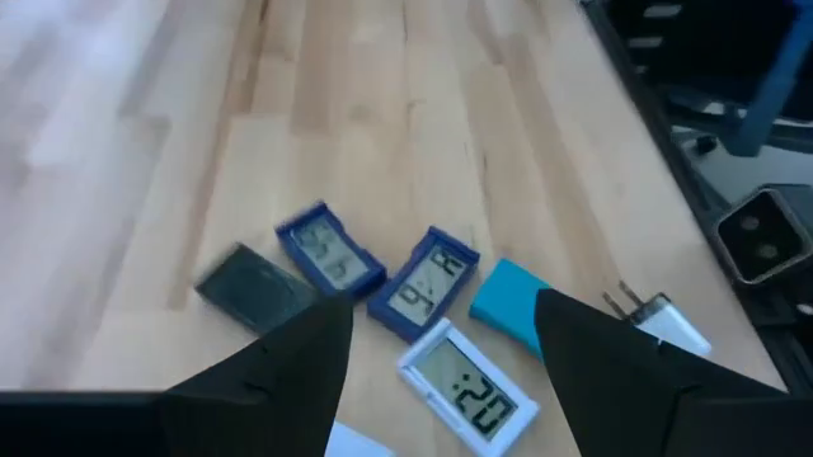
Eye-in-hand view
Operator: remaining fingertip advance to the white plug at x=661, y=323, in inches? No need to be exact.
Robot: 3 inches
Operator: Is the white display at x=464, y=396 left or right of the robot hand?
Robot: right
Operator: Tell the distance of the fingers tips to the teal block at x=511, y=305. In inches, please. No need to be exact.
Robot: 5 inches
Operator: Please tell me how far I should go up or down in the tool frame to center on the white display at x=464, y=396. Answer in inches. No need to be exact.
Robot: down 3 inches
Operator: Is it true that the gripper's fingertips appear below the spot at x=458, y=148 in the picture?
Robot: yes
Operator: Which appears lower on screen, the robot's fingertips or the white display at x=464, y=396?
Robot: the white display at x=464, y=396
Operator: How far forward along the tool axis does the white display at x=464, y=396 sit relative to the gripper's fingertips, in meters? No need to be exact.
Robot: 0.06 meters
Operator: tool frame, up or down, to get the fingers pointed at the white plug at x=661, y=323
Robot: down
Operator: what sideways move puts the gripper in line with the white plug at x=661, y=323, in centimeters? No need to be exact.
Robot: right 11 centimeters
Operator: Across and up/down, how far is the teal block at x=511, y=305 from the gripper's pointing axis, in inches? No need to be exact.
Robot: right 2 inches; down 2 inches
